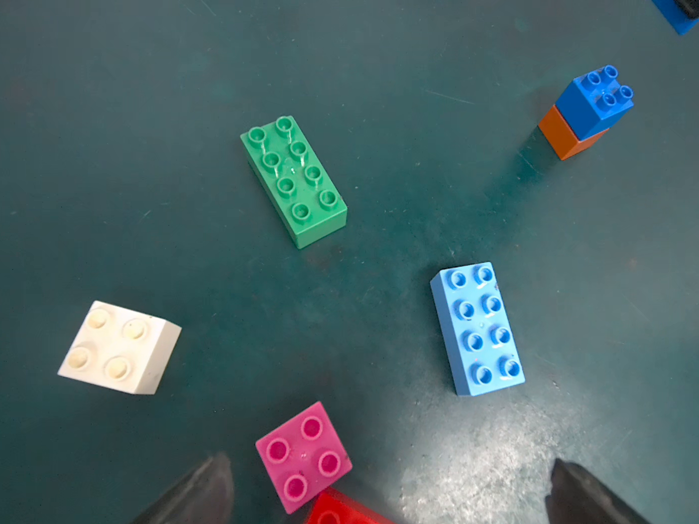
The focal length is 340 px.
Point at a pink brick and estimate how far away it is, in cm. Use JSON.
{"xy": [304, 456], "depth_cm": 14.5}
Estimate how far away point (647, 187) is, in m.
0.24
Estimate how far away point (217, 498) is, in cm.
8.9
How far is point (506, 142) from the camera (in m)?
0.23
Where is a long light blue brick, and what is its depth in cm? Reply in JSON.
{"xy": [477, 328], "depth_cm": 17.5}
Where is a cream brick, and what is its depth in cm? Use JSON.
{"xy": [120, 346], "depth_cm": 14.5}
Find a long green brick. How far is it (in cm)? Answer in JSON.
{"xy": [295, 180], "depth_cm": 17.6}
